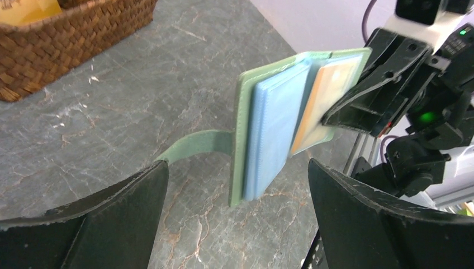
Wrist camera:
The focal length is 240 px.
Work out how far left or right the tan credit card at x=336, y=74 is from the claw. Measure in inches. right: 3.2 inches
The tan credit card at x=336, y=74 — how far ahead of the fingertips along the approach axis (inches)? approximately 3.2 inches
